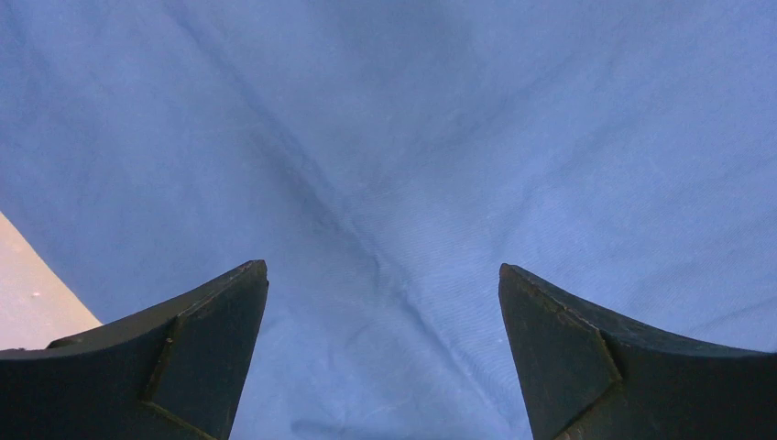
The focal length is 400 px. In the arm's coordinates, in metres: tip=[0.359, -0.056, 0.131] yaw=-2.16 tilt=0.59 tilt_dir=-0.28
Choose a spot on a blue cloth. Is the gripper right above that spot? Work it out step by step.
Blue cloth: at (389, 146)
Where the gripper would land: (418, 198)
Error right in the image ≈ -0.018 m
Error up in the image ≈ 0.032 m
Image right, in the arm's axes = (cos(yaw), sin(yaw)) = (cos(-2.16), sin(-2.16)) = (-0.556, -0.831)
Image up, in the arm's axes = (-sin(yaw), cos(yaw)) = (0.831, -0.556)
Move = error right * image right + error up * image up = -0.018 * (-0.556, -0.831) + 0.032 * (0.831, -0.556) = (0.037, -0.003) m
Goal = tip + move = (0.359, -0.056) + (0.037, -0.003) = (0.396, -0.059) m
Length of the move = sqrt(0.037^2 + (-0.003)^2) = 0.037 m
Lined up (within 0.02 m)? 0.037 >= 0.02, so no
